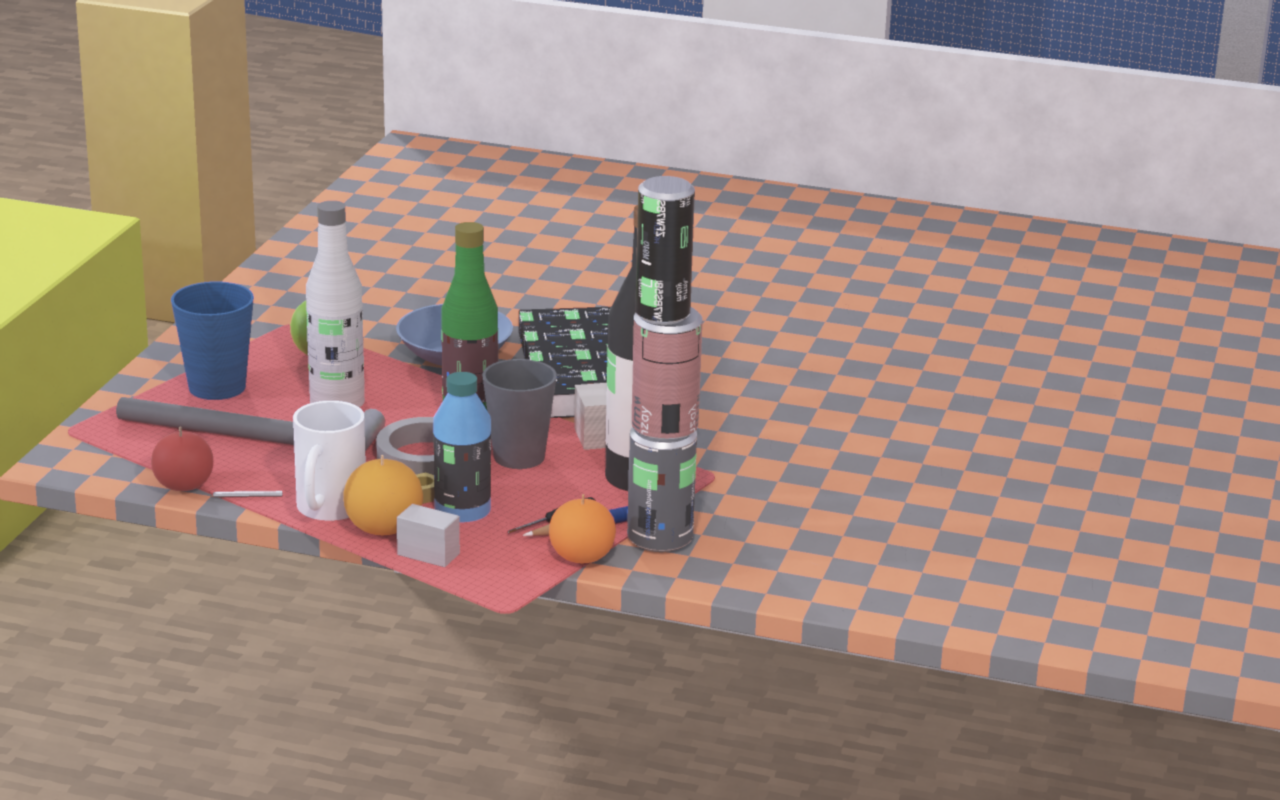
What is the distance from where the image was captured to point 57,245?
4115 millimetres

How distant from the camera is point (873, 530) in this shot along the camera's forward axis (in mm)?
2617

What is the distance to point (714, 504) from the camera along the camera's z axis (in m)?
2.658

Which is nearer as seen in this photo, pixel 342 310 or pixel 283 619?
pixel 342 310

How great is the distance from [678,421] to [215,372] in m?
0.594

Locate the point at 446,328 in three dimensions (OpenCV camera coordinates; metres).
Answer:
(-0.204, -0.075, 2.728)

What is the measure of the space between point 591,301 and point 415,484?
602mm

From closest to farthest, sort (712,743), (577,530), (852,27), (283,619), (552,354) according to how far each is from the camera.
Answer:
1. (577,530)
2. (552,354)
3. (712,743)
4. (283,619)
5. (852,27)

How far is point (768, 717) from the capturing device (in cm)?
359.6

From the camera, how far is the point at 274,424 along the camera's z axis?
2.736m

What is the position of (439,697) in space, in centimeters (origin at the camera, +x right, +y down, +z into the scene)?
(-28.1, 41.7, 362.1)

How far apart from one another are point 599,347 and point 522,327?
0.103 metres

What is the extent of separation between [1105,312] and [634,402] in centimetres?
83.1

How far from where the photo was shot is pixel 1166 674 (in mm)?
2387

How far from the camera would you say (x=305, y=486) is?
254.7cm

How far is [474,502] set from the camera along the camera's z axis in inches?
102.35

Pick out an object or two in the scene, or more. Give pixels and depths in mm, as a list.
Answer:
- can (664, 250): 2422 mm
- cup (214, 337): 2792 mm

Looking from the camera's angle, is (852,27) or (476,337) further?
(852,27)
